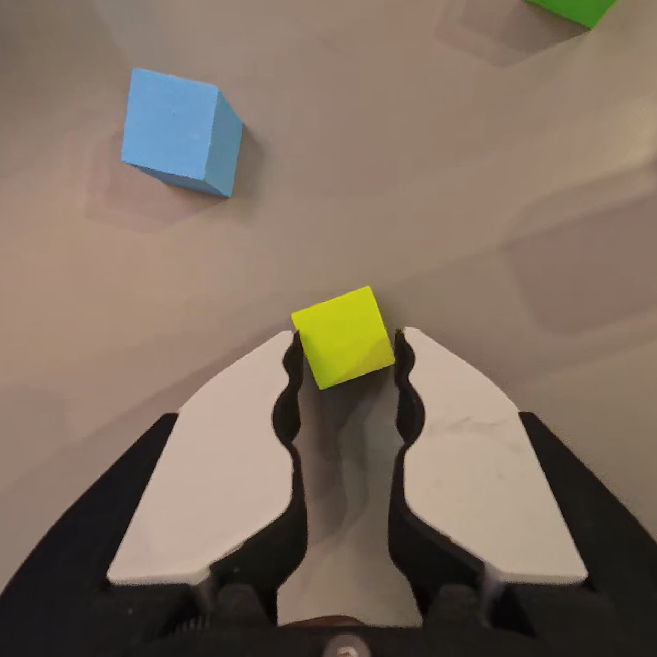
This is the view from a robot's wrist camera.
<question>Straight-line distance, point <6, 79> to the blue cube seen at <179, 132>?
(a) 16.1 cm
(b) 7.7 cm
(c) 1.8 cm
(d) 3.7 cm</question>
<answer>b</answer>
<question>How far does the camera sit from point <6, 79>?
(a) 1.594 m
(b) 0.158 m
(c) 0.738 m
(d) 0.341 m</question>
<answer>b</answer>
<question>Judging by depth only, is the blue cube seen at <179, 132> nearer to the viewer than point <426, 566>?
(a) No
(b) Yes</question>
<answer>a</answer>
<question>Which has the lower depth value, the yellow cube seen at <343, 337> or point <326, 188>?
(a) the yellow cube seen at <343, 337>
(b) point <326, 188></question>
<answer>a</answer>
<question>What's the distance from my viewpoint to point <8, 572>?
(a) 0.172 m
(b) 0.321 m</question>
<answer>a</answer>
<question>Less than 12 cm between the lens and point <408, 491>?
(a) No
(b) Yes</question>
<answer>b</answer>
